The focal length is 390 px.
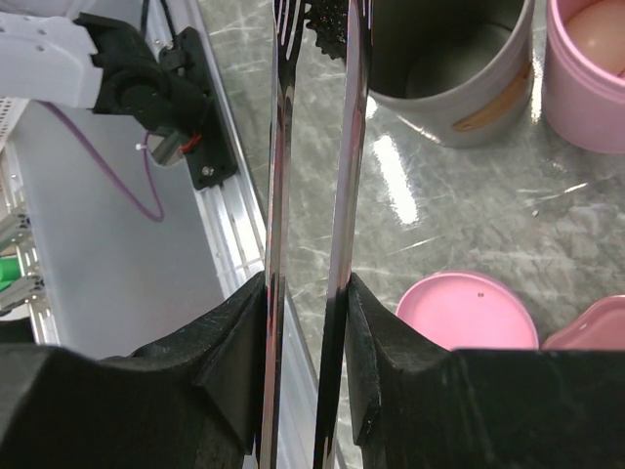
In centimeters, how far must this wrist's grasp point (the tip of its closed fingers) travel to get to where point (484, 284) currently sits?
21.4

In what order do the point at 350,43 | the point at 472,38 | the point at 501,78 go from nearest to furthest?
the point at 350,43
the point at 501,78
the point at 472,38

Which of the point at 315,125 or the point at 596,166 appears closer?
the point at 596,166

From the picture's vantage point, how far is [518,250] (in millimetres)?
317

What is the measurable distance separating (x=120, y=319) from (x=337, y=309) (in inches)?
22.31

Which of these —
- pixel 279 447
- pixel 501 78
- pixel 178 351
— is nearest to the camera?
pixel 178 351

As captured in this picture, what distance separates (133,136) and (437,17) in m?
0.44

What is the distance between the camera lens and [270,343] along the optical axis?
0.13 metres

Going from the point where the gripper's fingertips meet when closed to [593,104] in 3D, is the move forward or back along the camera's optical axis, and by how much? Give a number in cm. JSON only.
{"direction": "forward", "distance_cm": 4.0}

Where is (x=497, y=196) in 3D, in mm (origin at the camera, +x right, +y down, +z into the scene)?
(150, -30, 323)

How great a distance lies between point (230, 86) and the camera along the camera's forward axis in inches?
18.17

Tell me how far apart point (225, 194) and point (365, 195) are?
0.18 m

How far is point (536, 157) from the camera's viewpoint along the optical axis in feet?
1.01

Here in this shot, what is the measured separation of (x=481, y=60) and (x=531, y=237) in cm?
15.5

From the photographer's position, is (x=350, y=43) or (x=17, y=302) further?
(x=17, y=302)

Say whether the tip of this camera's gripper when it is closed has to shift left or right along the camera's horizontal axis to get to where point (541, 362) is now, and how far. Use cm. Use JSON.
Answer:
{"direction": "right", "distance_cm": 2.5}

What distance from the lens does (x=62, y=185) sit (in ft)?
2.14

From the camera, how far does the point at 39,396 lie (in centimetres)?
3.2

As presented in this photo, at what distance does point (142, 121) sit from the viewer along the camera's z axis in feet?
1.31

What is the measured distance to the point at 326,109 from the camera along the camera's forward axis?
0.40 m

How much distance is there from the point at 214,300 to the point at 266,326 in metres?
0.38

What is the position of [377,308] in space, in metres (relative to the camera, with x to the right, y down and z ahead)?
(0.016, 0.021, 0.104)

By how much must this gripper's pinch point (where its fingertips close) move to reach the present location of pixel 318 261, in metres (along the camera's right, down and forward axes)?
(0.004, 0.012, 0.261)

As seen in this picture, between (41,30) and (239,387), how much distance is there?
0.37 metres

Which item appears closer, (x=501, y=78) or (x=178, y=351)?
(x=178, y=351)

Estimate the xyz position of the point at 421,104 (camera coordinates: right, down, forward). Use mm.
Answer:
(54, -68, 202)

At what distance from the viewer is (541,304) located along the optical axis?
1.017 ft
